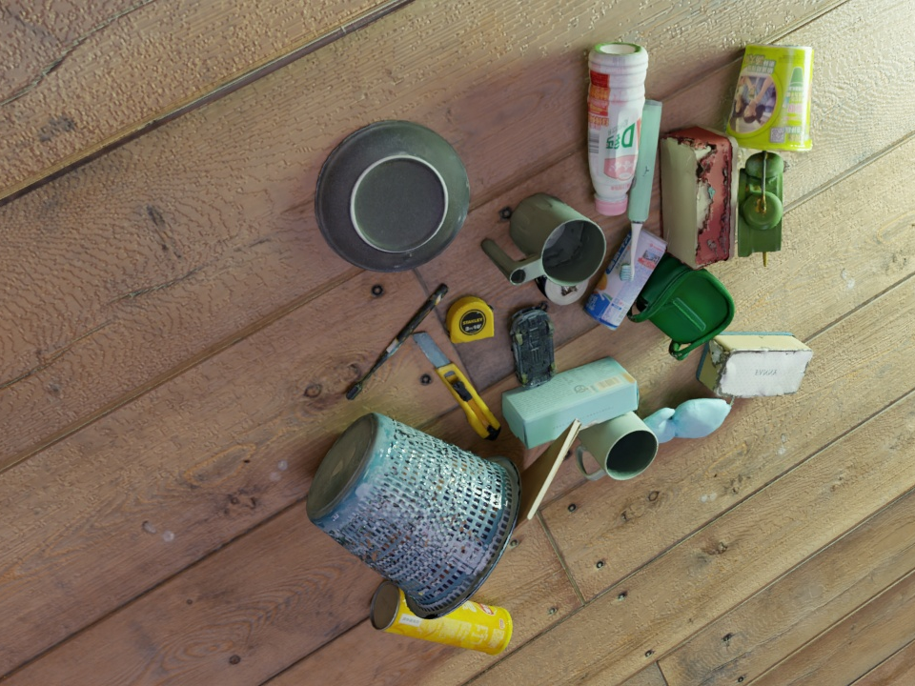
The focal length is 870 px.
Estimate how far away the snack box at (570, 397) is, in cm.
118.8
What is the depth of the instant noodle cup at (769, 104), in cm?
108.2
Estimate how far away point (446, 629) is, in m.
1.25
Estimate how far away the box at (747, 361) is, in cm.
132.2
